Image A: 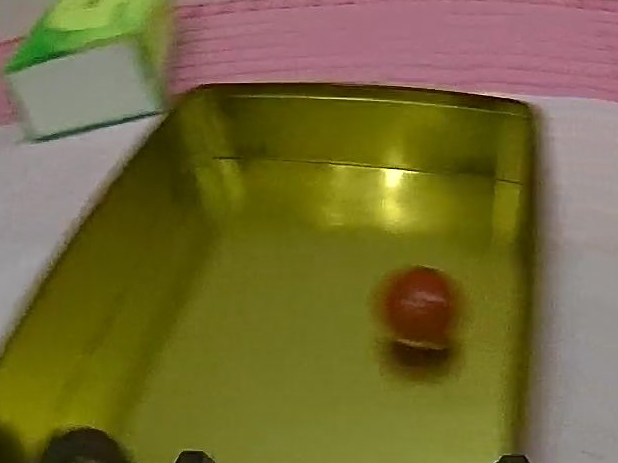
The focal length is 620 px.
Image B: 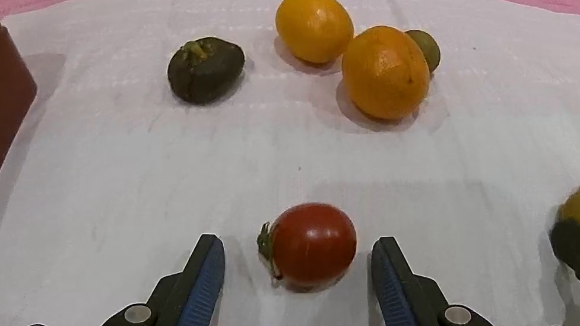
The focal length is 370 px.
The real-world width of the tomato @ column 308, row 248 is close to 3.1 cm.
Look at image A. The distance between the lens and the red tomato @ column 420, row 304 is 21.9 cm.
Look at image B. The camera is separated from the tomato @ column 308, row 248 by 10.8 cm.
